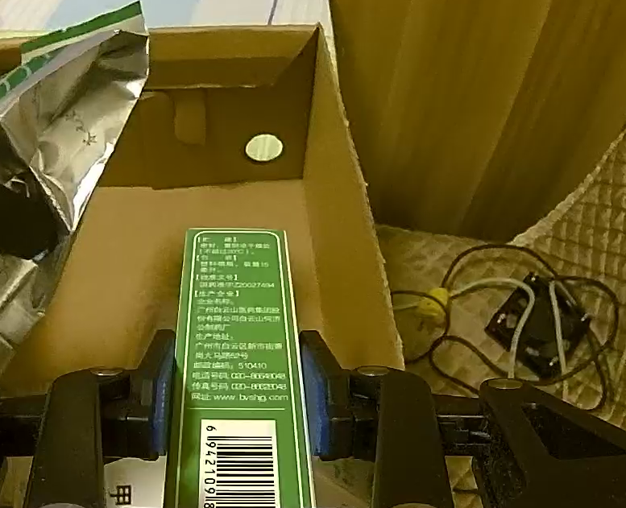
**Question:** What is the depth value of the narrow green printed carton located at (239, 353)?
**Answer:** approximately 13 cm

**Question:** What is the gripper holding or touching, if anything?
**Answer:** It is holding a narrow green carton with white printed text and a barcode.

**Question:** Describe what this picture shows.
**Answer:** A black gripper holds a green printed carton over an open cardboard box, with a shiny silver wrapper on the left and a small black device with tangled cables on quilted fabric to the right.

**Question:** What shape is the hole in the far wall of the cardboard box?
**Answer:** Round or oval

